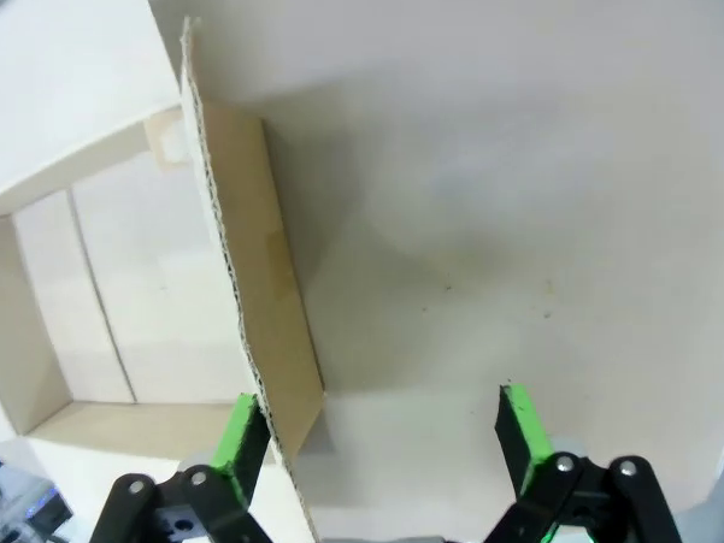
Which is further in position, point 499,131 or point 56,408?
point 56,408

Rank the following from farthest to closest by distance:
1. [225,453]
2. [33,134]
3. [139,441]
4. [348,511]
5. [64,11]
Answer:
1. [348,511]
2. [139,441]
3. [33,134]
4. [64,11]
5. [225,453]

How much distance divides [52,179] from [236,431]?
12.75 inches

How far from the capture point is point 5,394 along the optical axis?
1.160 ft

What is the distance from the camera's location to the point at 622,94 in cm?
26.5

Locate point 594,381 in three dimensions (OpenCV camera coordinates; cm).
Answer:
(19.4, 9.1, 32.2)

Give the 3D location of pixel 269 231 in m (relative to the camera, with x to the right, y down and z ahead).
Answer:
(-0.067, -0.029, 0.311)

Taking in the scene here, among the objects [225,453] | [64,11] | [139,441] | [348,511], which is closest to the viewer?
[225,453]

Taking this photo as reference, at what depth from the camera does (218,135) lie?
0.25m

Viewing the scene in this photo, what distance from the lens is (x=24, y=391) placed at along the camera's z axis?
381 millimetres

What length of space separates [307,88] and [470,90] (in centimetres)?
12.0

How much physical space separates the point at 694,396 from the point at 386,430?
292 millimetres

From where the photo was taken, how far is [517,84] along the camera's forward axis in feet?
0.92

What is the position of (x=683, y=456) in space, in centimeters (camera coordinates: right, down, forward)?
(32.0, 18.3, 32.1)

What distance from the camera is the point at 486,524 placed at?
1.251 feet

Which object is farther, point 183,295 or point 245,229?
point 183,295

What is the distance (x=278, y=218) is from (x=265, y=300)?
0.247 ft

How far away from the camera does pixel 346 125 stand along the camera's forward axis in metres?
0.31

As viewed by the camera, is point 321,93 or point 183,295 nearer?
point 321,93

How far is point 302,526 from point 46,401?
35.3cm

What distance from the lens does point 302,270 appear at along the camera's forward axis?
0.35m

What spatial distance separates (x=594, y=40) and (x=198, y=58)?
0.31 metres

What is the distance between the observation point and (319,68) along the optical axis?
0.993 ft
